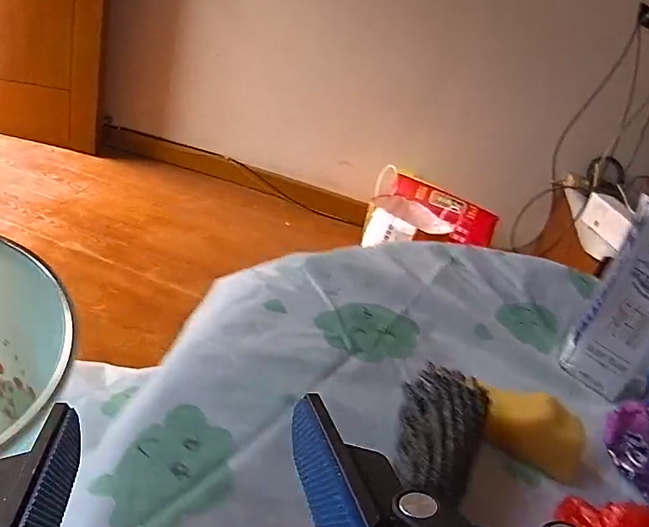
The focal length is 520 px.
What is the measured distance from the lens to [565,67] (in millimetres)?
1418

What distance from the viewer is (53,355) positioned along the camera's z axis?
284mm

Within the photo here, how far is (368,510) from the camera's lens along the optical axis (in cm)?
7.8

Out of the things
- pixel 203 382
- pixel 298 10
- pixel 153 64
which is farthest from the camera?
pixel 153 64

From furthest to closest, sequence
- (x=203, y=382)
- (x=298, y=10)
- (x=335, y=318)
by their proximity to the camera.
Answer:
(x=298, y=10) > (x=335, y=318) > (x=203, y=382)

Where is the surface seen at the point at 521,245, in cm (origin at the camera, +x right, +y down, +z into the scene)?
(70.2, -6.7, 173.6)

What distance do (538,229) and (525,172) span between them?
0.669ft

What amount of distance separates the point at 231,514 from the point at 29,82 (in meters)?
1.93

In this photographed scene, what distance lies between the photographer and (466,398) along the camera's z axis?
235mm

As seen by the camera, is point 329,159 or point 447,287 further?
point 329,159

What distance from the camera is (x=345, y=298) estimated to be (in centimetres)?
31.7

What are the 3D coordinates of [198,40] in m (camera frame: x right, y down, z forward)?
(-0.385, -0.752, 1.593)

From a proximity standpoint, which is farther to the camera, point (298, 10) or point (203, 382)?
point (298, 10)

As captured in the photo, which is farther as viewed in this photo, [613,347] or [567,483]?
[613,347]

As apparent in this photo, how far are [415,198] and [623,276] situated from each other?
4.026 feet

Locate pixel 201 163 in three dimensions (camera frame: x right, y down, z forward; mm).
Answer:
(-431, -361, 1797)

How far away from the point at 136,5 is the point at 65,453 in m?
1.82

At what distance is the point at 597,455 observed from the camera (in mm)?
278

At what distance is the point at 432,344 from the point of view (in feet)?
1.02

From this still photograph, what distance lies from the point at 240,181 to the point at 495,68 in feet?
3.15

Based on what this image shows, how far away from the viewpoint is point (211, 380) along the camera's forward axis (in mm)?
235

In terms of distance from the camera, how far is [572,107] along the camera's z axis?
146.9 centimetres

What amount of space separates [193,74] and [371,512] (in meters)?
1.77
